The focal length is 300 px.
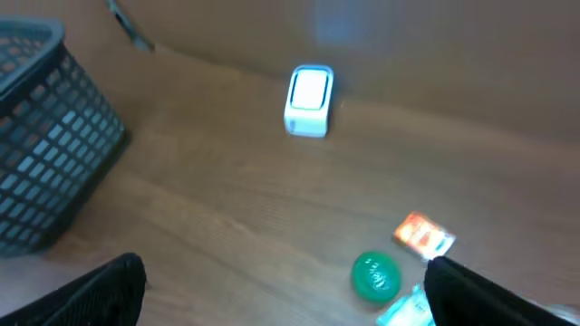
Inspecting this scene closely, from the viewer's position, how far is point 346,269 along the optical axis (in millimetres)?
484

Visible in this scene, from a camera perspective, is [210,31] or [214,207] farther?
[210,31]

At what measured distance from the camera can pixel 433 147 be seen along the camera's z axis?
57.3 centimetres

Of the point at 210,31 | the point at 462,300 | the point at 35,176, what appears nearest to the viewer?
the point at 462,300

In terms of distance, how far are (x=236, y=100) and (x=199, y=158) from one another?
0.582 feet

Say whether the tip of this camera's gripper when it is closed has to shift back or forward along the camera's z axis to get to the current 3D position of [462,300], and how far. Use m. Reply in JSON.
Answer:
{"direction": "back", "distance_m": 0.019}

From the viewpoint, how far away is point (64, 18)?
0.84 m

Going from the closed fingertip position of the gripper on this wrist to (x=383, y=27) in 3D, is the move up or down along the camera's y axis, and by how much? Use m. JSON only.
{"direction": "up", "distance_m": 0.269}

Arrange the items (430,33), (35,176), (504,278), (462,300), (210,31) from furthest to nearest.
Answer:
(210,31), (35,176), (430,33), (504,278), (462,300)

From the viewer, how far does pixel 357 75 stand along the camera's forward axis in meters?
0.63

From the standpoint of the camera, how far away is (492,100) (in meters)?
0.52

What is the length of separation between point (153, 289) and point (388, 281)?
0.41 metres

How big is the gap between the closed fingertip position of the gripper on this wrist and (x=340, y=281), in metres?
0.42

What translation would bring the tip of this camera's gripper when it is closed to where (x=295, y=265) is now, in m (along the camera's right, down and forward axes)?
(0.015, 0.143, 0.407)

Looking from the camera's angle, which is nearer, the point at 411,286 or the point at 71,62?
the point at 411,286

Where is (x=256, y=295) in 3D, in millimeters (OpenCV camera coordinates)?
(-51, 223, 488)

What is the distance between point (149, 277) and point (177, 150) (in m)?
0.28

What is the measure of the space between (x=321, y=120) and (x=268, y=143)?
0.13 meters

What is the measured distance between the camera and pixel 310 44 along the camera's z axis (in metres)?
0.62

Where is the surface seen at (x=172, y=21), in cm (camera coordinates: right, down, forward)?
(-30.8, -37.8, 78.5)

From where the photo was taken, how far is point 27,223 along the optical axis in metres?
0.54

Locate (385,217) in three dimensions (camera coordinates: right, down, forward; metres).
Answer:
(0.173, 0.099, 0.517)

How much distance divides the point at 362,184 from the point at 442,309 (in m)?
0.48

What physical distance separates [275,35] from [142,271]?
25.09 inches

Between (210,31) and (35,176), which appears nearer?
(35,176)

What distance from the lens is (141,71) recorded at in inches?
34.89

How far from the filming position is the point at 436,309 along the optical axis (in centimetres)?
8.9
